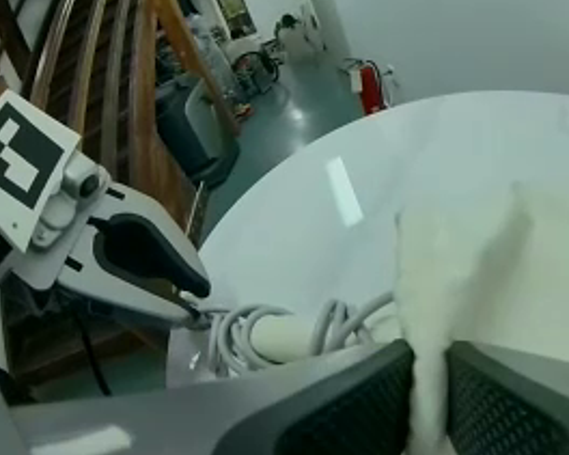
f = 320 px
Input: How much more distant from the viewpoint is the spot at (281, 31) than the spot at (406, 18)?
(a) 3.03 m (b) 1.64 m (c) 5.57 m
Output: a
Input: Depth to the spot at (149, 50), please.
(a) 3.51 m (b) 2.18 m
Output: b
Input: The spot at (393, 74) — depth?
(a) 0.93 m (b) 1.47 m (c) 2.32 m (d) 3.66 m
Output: b
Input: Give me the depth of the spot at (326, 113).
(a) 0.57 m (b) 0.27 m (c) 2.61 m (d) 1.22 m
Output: c
